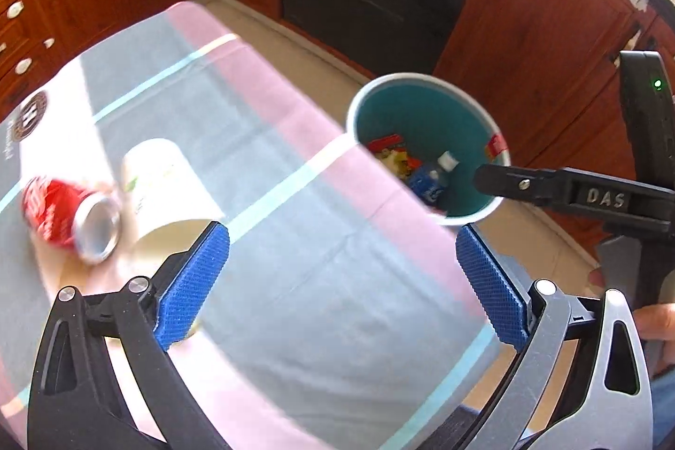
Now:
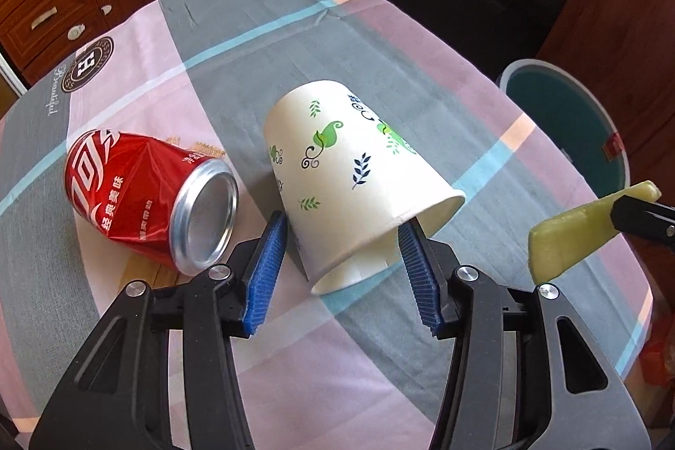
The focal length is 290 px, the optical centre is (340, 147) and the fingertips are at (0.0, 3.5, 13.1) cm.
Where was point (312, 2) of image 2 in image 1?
[185, 54]
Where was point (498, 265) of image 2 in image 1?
[289, 266]
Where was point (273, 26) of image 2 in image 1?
[153, 81]
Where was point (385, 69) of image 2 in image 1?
[222, 113]
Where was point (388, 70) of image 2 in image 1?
[225, 113]
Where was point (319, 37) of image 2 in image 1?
[182, 89]
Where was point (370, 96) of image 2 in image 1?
[207, 138]
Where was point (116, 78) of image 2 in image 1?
[50, 128]
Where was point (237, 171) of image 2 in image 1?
[120, 199]
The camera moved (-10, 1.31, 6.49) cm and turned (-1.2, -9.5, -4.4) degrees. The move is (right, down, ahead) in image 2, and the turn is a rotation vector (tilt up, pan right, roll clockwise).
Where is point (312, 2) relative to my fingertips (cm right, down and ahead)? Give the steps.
Match in image 1: (185, 54)
Lens distortion: too large to triangulate
Depth ≈ 26.3 cm
Right of the camera ≈ -2.8 cm
Down from the camera ≈ -14.6 cm
From the fingertips = (right, down, depth) - fingertips = (-2.8, -14.6, 26.3) - (0.0, 3.5, 13.1) = (-2.8, -18.1, 13.2) cm
Between the fingers? no
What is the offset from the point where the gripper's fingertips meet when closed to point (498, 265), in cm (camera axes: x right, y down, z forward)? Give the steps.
Match in image 1: (289, 266)
Lens distortion: too large to triangulate
Depth ≈ 13.8 cm
Right of the camera ≈ 9.0 cm
Down from the camera ≈ 6.7 cm
From the fingertips = (right, down, depth) - fingertips = (9.0, 6.7, 13.8) - (0.0, 3.5, 13.1) = (9.0, 3.2, 0.7) cm
Between the fingers? no
